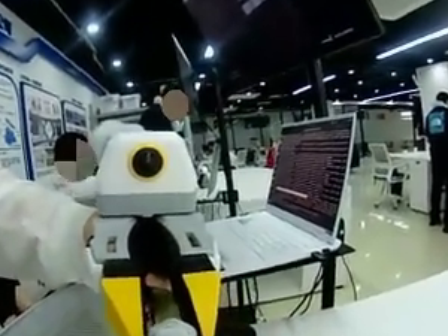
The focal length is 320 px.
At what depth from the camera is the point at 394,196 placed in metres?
4.161

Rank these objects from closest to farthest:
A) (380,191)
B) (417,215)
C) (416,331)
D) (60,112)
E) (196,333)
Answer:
(196,333), (416,331), (60,112), (417,215), (380,191)

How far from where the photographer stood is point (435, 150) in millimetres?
2938

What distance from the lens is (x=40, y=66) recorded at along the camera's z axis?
2772mm

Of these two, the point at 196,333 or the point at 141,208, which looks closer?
the point at 196,333

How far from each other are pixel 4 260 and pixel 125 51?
15.949ft

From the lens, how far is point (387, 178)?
13.587 ft

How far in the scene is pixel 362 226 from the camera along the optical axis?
354.1 centimetres

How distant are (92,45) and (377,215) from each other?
4.525 meters

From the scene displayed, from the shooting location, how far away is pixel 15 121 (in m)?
2.144

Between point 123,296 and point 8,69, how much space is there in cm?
274.1

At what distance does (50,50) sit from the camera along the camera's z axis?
287.6 cm

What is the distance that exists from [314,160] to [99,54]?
14.742ft

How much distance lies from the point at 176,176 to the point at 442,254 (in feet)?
10.164

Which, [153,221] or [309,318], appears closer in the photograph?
[153,221]

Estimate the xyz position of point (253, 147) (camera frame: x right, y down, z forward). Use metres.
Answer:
(0.430, -0.311, 4.631)

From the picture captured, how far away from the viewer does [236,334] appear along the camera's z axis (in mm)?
509

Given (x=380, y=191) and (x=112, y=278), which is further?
(x=380, y=191)

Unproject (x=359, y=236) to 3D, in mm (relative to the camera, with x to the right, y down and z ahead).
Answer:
(1528, 712, 3230)

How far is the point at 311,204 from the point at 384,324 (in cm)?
29.6

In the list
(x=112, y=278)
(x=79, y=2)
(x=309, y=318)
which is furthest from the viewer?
(x=79, y=2)

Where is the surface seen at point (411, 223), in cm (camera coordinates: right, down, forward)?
(237.2, 59.6, 339.9)

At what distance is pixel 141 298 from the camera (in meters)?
0.139
